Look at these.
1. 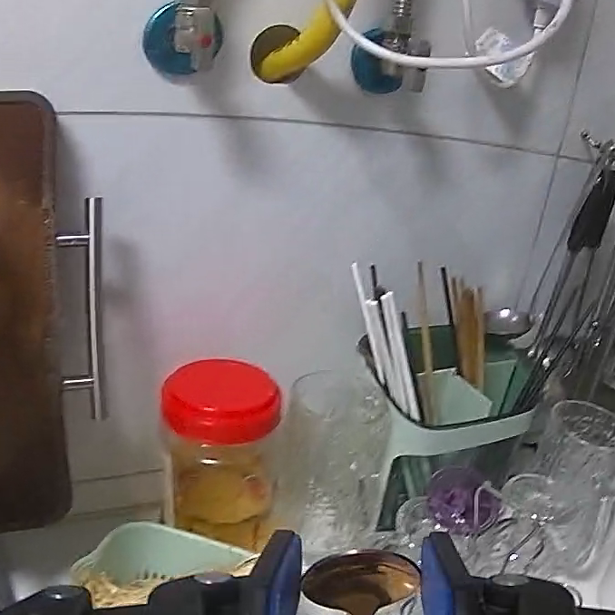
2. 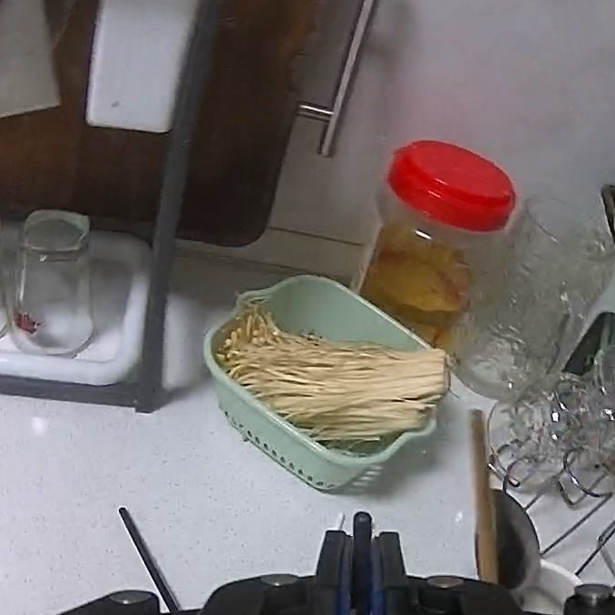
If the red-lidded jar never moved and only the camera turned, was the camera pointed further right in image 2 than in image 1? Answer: no
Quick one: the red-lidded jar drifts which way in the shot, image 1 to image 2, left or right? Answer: right
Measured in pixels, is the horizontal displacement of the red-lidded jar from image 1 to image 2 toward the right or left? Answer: right
